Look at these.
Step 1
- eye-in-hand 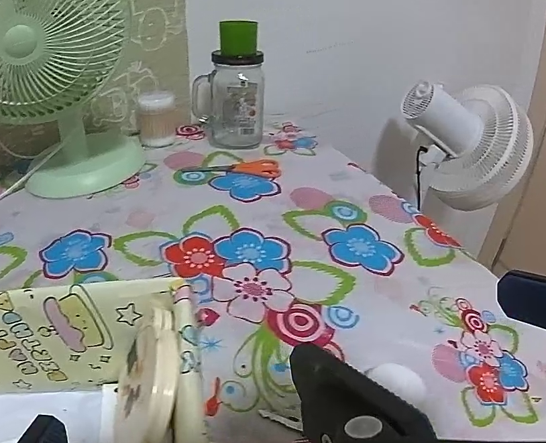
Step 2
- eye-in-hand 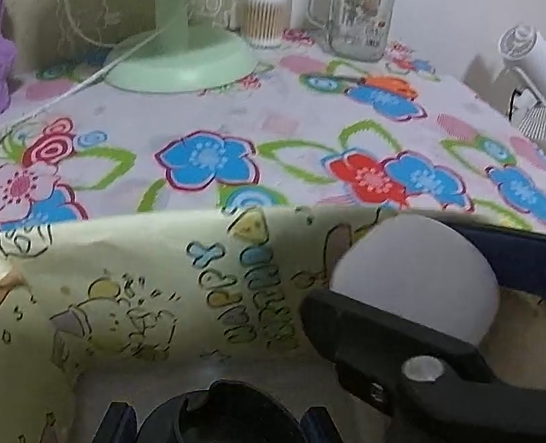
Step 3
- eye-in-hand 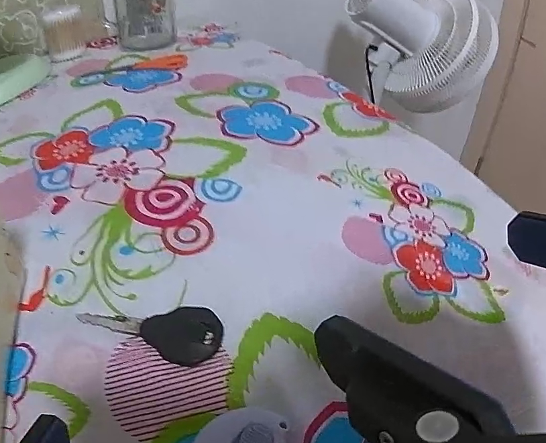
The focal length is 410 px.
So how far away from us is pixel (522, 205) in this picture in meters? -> 1.132 m
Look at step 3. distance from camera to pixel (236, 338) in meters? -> 0.183 m
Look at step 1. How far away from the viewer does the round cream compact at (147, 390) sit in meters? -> 0.161 m
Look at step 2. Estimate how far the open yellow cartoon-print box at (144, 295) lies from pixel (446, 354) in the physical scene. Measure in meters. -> 0.102 m
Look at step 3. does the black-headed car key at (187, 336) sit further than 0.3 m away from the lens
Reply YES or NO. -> NO
